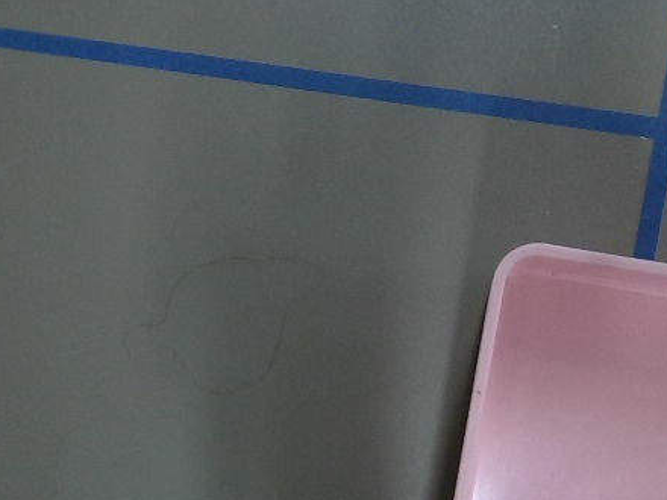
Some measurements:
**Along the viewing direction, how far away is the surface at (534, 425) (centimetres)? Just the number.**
33.2

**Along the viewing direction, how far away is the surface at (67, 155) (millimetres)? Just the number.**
369

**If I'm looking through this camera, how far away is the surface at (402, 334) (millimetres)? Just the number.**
345

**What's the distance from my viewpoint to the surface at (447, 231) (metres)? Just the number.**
0.342

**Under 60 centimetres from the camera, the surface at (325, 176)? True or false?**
True.

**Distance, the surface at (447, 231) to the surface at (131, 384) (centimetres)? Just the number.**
18.0

